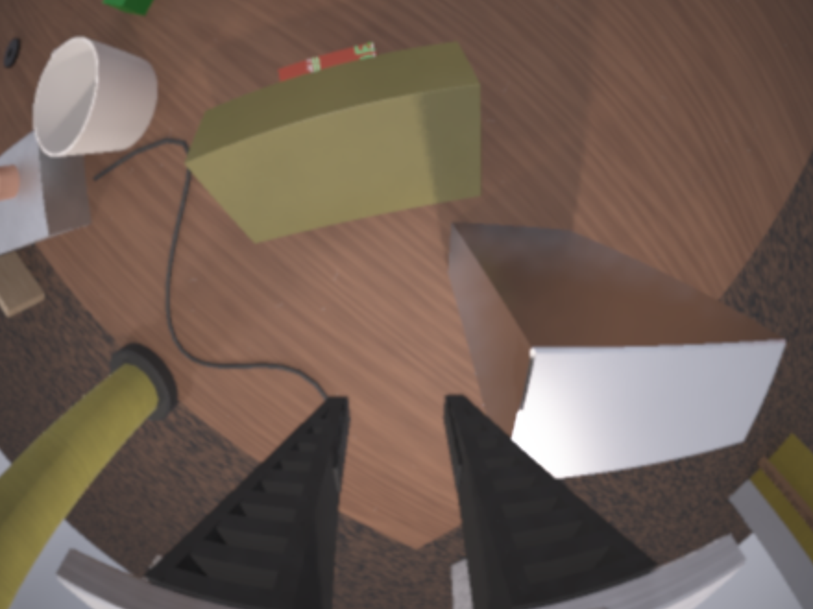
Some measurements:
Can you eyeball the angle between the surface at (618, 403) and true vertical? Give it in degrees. 90°
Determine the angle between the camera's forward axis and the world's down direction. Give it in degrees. 20°
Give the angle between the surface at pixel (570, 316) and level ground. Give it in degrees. 90°
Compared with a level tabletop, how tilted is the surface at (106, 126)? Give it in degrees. 88°
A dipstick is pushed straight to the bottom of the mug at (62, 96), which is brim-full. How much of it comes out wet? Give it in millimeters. 74 mm
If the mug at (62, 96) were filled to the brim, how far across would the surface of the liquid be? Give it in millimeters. 92 mm
